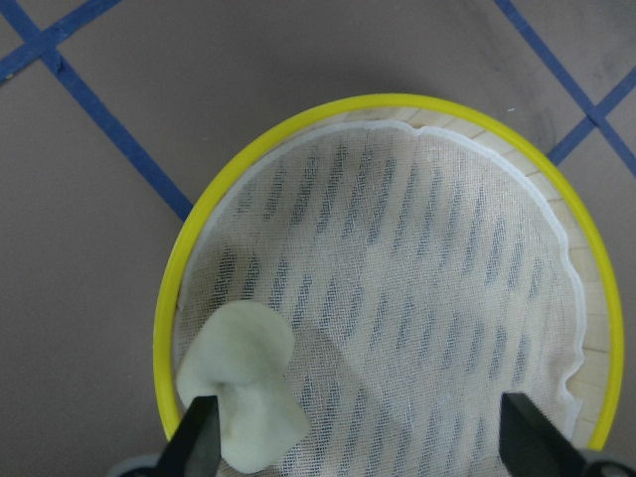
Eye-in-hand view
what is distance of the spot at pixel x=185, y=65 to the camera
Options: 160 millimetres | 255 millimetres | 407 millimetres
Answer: 255 millimetres
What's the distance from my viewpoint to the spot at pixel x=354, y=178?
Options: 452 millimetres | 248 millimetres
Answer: 248 millimetres
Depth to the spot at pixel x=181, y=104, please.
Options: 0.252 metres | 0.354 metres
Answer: 0.252 metres
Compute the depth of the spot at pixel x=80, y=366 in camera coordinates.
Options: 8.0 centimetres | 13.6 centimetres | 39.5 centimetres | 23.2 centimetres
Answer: 23.2 centimetres
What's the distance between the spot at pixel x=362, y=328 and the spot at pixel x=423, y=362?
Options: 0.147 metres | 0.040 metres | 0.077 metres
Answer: 0.040 metres
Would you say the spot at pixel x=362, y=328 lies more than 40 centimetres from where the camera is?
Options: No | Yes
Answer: No
